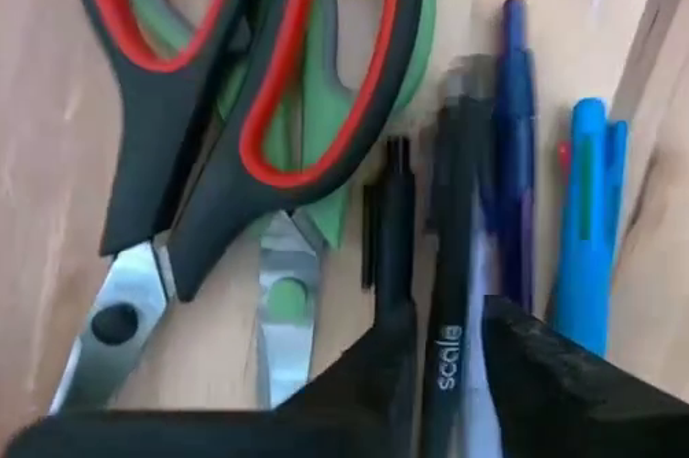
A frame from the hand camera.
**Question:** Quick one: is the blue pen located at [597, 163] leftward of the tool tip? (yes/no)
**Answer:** no

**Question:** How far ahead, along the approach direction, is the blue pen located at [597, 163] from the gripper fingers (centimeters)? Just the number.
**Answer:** 1.5

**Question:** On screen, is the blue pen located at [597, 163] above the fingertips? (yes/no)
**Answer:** yes

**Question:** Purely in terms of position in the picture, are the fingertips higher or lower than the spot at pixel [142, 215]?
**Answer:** lower

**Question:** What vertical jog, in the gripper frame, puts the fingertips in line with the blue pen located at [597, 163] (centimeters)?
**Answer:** up by 3.4

